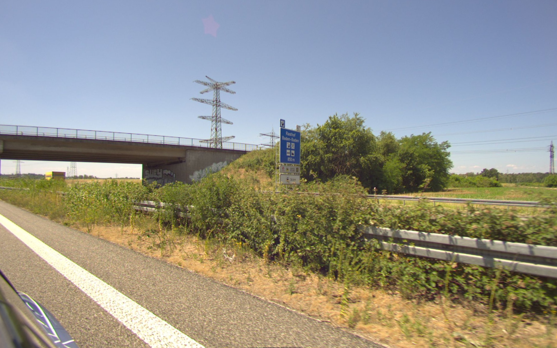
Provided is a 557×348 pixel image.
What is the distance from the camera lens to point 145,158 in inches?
1852

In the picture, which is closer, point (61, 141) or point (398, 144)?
point (61, 141)

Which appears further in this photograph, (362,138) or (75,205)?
(362,138)

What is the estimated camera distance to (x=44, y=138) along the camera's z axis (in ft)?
128

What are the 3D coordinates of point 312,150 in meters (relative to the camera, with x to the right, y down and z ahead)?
(5.47, -3.16, 41.75)

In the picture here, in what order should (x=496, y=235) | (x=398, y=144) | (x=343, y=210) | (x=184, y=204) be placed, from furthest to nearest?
(x=398, y=144) > (x=184, y=204) > (x=343, y=210) > (x=496, y=235)

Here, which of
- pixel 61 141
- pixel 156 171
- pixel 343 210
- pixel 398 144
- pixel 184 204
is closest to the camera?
pixel 343 210

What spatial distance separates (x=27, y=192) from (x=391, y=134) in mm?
51822

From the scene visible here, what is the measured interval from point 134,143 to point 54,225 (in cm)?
3668

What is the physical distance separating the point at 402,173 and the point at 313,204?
4836 centimetres

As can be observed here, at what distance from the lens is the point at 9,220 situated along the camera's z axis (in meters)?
10.3

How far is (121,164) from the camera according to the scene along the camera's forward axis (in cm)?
5428

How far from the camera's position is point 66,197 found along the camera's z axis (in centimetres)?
1379

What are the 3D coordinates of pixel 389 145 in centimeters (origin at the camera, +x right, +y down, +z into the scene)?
(2156, -496, 5421)

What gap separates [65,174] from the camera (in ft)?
216

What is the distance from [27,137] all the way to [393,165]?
172 ft

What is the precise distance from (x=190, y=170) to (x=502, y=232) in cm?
4603

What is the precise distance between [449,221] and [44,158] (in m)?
58.0

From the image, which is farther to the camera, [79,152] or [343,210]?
[79,152]

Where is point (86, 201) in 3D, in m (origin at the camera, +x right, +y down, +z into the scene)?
(-7.40, 1.08, 11.43)

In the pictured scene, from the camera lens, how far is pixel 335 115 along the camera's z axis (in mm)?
46604

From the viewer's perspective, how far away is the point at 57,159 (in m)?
47.0

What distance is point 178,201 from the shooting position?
7139mm
